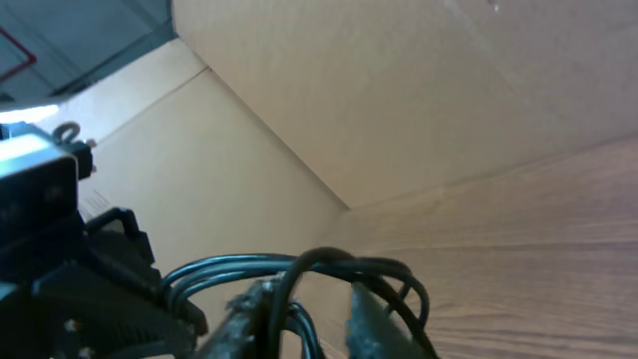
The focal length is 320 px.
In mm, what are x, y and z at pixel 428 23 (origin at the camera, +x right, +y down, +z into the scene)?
(155, -214, 447)

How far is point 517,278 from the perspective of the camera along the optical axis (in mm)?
361

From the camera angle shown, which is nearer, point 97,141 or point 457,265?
point 457,265

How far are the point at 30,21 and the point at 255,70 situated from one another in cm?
329.4

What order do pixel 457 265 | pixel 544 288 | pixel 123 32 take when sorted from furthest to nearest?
pixel 123 32 > pixel 457 265 > pixel 544 288

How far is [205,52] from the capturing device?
36.83 inches

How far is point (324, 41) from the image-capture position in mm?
595

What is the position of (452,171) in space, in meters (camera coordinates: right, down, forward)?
(0.261, -0.014, 0.623)

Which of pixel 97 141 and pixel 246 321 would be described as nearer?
pixel 246 321

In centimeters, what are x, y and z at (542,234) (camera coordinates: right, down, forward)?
(26.6, 6.7, 37.7)

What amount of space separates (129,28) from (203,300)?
3.225 metres

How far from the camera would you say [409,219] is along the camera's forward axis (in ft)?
2.200

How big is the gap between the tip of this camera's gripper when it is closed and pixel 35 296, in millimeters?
145

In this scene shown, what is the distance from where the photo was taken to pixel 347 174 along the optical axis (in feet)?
2.963

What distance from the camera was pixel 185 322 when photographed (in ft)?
0.532

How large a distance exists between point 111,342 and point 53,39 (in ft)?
12.318

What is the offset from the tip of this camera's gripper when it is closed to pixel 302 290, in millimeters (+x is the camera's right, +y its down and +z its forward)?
(-36, 263, 761)

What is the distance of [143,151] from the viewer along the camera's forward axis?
95.0 cm

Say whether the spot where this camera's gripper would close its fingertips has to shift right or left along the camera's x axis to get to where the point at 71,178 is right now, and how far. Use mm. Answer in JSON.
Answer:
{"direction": "left", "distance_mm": 123}

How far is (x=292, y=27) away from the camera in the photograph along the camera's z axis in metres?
0.624

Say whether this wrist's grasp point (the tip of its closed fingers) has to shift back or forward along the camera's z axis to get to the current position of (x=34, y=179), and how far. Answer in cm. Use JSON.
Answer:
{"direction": "forward", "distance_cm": 4.9}

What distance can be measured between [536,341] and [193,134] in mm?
969

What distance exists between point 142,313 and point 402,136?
22.37 inches

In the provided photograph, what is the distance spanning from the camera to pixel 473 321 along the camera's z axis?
0.367 m

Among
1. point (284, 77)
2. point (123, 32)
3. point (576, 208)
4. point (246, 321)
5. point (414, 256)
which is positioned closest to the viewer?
point (246, 321)

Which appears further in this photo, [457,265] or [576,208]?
[457,265]

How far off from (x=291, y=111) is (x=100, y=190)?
1.878 feet
